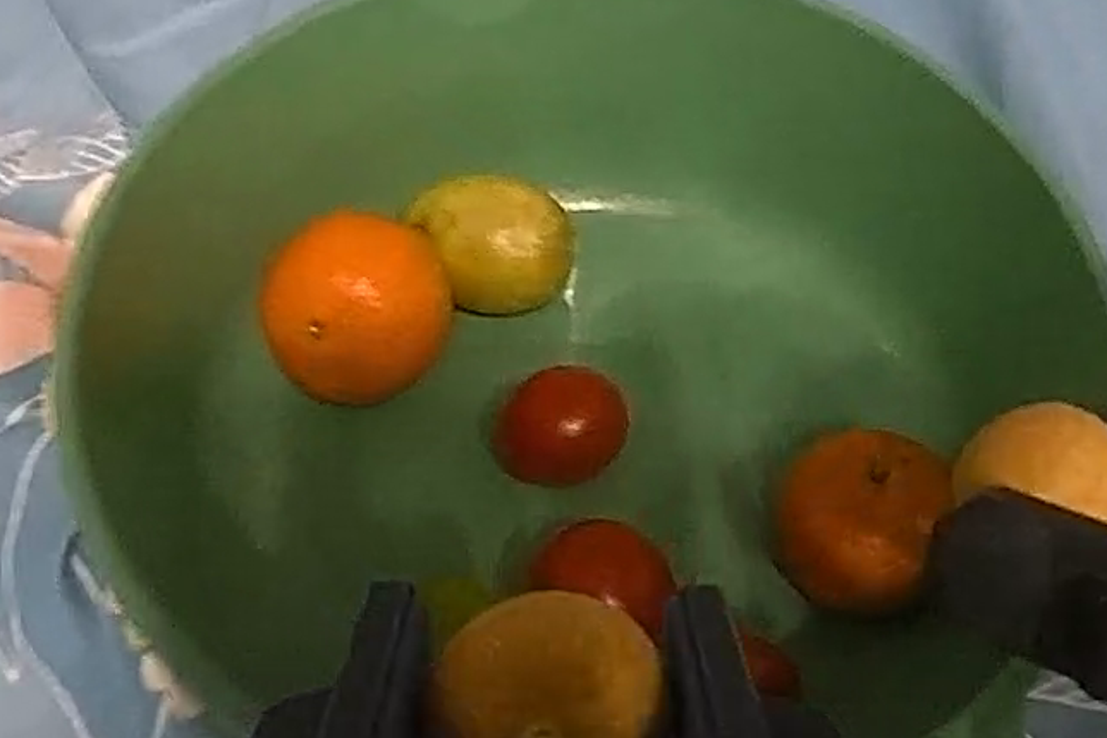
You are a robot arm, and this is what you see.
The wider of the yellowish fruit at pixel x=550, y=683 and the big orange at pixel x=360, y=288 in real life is the big orange.
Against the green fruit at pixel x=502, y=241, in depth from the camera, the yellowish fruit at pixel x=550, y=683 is closer.
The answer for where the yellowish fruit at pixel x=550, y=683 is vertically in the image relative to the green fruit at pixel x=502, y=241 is down.
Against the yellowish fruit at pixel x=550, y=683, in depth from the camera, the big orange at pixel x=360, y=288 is farther.
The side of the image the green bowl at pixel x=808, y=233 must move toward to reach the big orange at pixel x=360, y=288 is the left.
